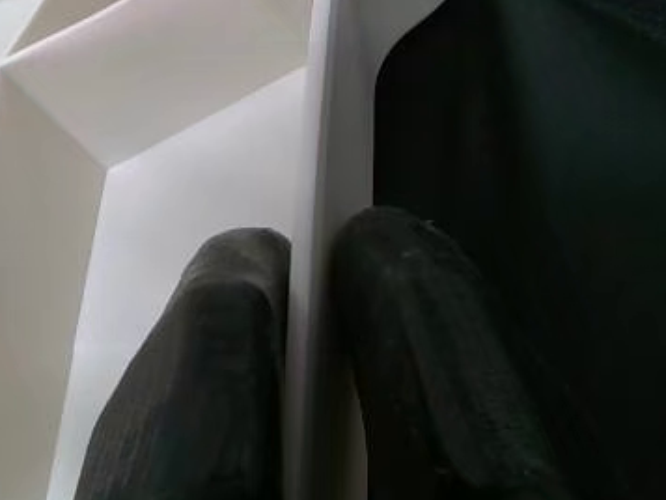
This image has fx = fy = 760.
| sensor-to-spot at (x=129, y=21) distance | 0.124 m. |
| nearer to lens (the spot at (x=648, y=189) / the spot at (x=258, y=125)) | The spot at (x=648, y=189). |
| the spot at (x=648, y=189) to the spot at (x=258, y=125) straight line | 0.065 m. |
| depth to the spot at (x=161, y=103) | 0.139 m. |
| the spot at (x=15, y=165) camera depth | 0.127 m. |
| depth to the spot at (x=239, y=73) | 0.135 m. |
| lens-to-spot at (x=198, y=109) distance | 0.141 m. |
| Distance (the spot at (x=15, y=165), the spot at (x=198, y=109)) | 0.035 m. |
